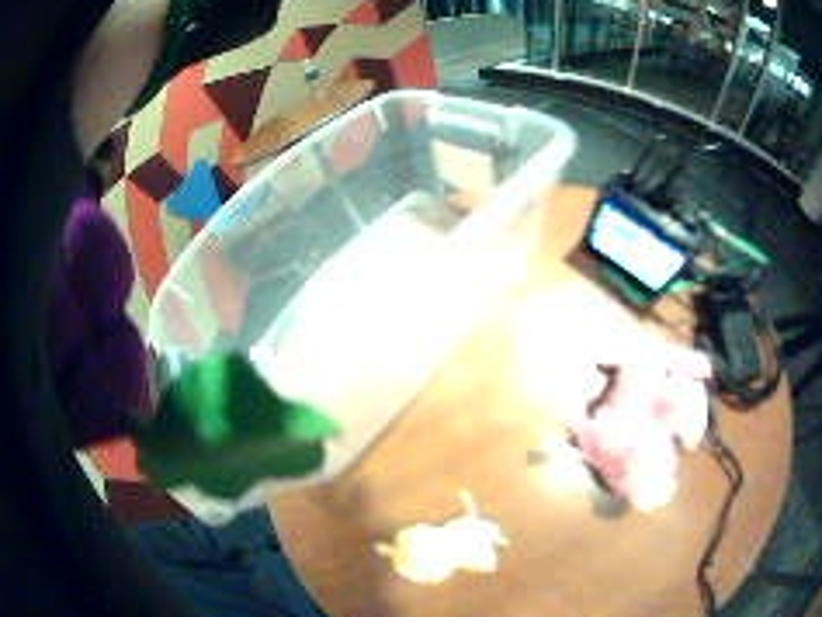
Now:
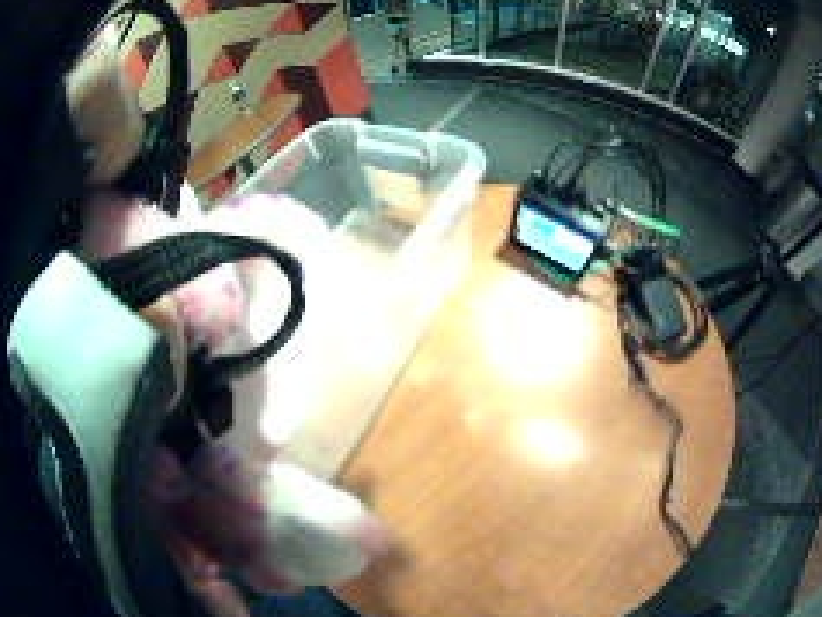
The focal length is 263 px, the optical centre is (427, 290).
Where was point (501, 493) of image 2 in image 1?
[524, 528]
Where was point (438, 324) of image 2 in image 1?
[491, 325]
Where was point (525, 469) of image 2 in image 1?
[557, 506]
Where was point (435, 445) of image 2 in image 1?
[463, 461]
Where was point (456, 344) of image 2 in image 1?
[507, 351]
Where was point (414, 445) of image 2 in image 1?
[439, 456]
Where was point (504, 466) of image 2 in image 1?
[535, 498]
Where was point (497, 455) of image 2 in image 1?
[530, 485]
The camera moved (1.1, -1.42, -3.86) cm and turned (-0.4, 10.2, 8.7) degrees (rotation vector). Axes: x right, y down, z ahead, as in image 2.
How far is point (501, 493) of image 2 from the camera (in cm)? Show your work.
In image 1: (524, 528)
Lens distortion: too large to triangulate
Depth ≈ 25.2 cm
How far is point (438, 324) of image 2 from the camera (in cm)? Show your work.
In image 1: (491, 325)
Lens distortion: small
With the camera's turn undone = (491, 325) rotated by (0.4, -10.2, -8.7) degrees = (447, 316)
Shift in x = 447 - 438 = 9 px, too small to triangulate
Depth ≈ 36.2 cm
